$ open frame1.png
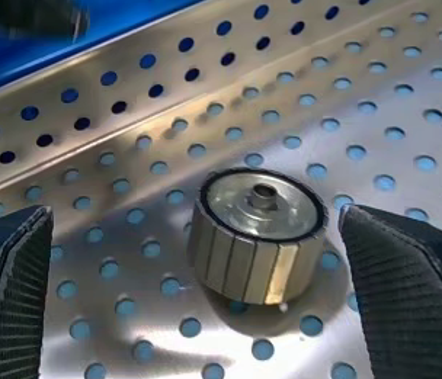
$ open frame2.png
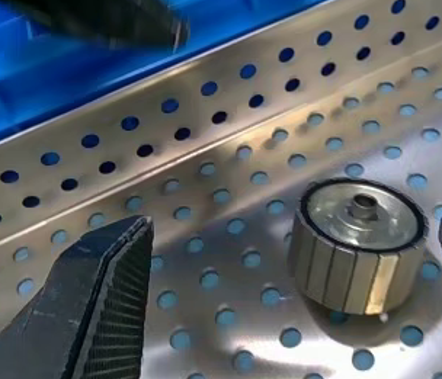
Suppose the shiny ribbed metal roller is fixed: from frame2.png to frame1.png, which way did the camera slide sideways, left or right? Right
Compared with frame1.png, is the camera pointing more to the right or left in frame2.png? Left
